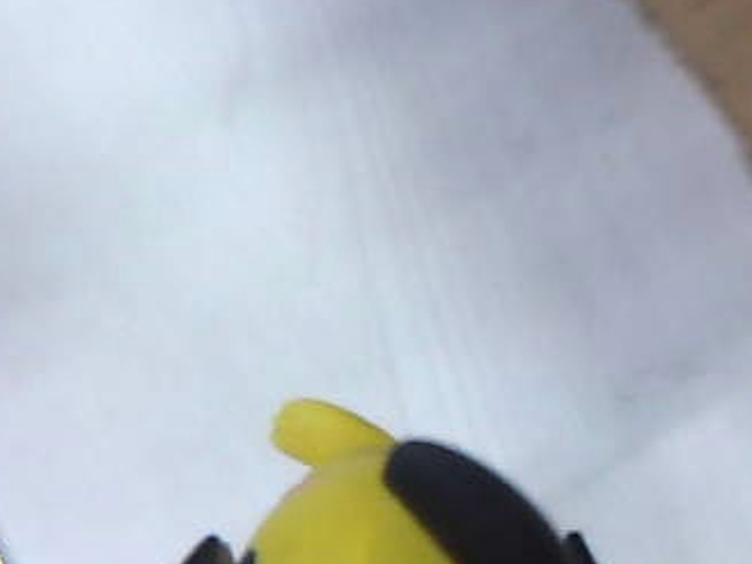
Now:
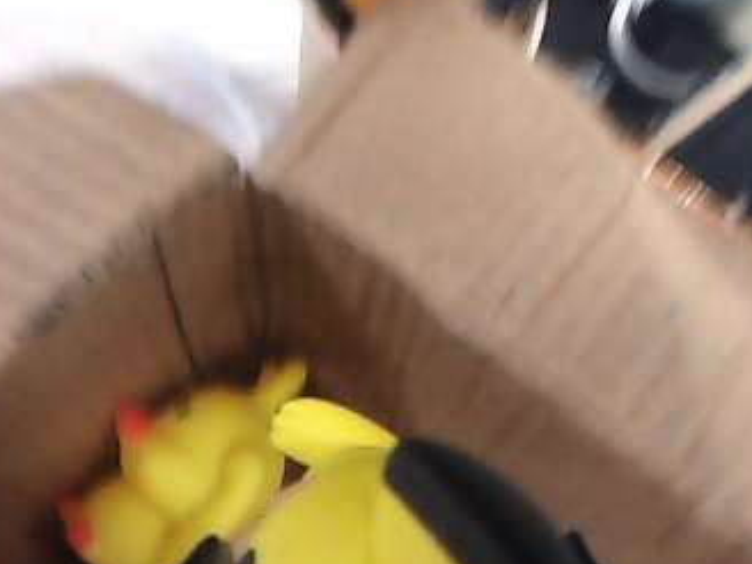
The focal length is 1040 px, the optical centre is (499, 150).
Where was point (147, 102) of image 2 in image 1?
out of view
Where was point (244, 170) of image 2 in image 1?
out of view
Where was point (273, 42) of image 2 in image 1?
out of view
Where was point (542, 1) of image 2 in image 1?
out of view
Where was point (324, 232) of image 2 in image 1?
out of view
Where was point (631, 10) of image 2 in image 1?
out of view
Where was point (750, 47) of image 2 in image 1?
out of view
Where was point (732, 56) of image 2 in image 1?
out of view
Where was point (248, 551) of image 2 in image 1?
on the gripper
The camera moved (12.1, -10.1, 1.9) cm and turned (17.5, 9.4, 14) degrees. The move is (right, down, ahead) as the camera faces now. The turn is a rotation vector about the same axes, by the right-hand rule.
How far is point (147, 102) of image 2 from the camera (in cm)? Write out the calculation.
In image 1: out of view, so can't triangulate
Estimated depth ≈ 20.6 cm
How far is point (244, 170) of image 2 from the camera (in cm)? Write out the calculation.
In image 1: out of view, so can't triangulate
Estimated depth ≈ 20.3 cm
